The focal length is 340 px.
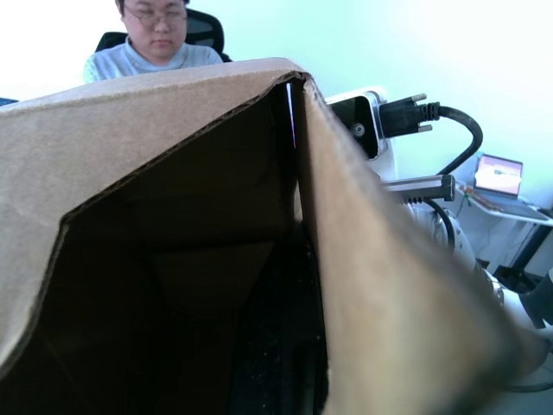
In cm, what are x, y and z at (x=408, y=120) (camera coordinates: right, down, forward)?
(7.0, -4.6, 18.1)

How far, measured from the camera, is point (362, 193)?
0.210 ft

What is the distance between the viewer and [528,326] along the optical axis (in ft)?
1.03

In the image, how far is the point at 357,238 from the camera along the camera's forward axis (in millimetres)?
63

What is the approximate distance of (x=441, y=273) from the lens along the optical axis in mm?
49

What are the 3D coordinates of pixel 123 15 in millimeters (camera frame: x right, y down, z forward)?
(-412, -511, 901)

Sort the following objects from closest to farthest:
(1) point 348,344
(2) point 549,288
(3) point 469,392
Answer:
(3) point 469,392, (1) point 348,344, (2) point 549,288

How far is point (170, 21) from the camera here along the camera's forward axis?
2.974ft

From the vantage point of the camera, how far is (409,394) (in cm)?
4.9

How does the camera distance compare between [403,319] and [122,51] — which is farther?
[122,51]

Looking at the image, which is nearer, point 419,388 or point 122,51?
point 419,388

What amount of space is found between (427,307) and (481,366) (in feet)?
0.04

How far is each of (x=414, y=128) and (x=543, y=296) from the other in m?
0.25

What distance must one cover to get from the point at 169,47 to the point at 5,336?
100.2 cm

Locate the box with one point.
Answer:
[173,111]

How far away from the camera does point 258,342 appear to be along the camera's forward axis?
7.0 cm

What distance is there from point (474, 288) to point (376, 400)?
25mm

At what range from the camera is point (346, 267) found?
2.68 inches
